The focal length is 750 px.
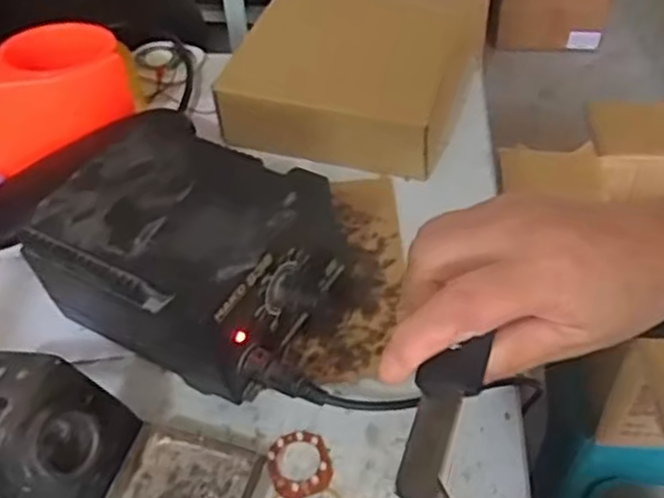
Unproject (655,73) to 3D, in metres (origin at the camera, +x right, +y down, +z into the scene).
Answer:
(0.832, -0.449, 1.840)

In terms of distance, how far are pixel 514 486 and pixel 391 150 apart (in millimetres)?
247

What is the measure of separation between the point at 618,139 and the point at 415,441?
65.7 centimetres

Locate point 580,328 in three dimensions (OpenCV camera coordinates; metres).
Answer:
(0.097, 0.031, 0.282)

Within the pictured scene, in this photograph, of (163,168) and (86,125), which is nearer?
(163,168)

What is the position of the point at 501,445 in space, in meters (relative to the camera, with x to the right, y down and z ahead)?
(0.096, 0.109, 0.407)

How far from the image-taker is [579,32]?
5.868 feet

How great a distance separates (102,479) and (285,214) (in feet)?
0.530

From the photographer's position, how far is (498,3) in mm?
1736

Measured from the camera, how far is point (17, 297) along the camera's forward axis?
49.3 centimetres

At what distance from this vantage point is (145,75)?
0.646 metres

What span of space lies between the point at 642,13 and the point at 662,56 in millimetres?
120

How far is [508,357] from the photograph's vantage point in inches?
11.19

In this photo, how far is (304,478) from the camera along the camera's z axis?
0.405m

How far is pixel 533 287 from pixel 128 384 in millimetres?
274

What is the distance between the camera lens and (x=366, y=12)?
1730 millimetres

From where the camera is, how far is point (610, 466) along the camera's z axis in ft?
2.534

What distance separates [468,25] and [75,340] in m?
1.489

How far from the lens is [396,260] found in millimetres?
495
